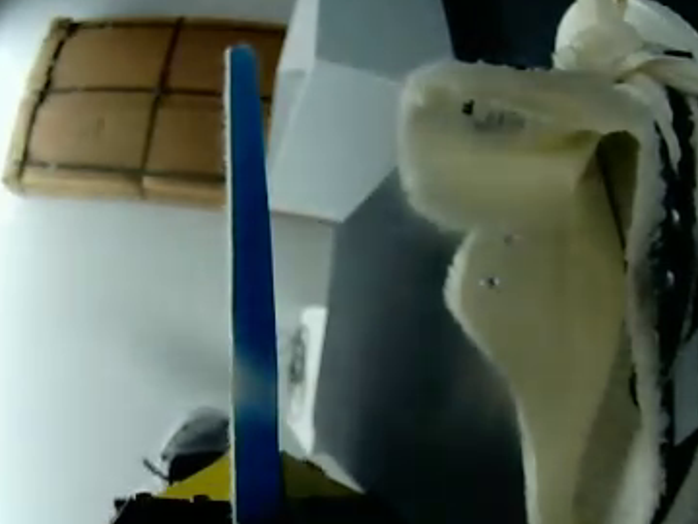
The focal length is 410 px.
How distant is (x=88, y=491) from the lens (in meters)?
1.174

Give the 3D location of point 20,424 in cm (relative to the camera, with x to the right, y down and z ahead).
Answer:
(-125.7, 61.4, 112.7)

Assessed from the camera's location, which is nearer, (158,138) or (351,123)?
(351,123)

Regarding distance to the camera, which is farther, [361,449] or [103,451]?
[103,451]

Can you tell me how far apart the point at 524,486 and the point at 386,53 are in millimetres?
349

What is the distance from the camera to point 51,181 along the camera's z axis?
1.205 meters

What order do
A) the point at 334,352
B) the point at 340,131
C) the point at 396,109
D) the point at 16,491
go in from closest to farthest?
the point at 396,109 → the point at 340,131 → the point at 334,352 → the point at 16,491

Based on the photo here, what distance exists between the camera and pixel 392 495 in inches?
14.06

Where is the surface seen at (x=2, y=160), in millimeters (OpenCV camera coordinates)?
(-1408, -494, 1243)

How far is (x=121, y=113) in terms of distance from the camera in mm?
1304

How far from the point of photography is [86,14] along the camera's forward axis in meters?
1.413

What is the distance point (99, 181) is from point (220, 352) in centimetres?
77.2

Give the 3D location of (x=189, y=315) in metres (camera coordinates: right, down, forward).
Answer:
(-0.574, 0.188, 1.395)

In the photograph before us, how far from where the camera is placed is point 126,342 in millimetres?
1314

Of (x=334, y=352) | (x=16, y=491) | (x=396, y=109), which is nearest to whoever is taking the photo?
(x=396, y=109)

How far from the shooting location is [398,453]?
37.0 centimetres

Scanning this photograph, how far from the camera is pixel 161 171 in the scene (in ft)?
4.312

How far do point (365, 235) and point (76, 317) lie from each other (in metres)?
1.252

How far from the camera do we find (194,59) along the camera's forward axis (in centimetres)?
140.2

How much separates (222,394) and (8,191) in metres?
1.227

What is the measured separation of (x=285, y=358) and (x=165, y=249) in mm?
614

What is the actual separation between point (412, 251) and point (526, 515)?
285 millimetres
